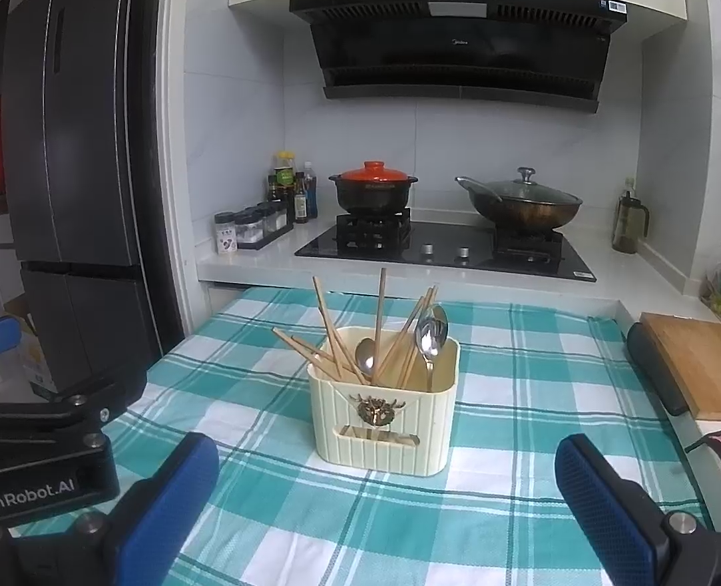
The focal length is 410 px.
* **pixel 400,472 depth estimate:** 17 inches
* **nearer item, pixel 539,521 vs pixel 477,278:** pixel 539,521
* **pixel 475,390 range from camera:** 23 inches
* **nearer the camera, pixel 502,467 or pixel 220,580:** pixel 220,580
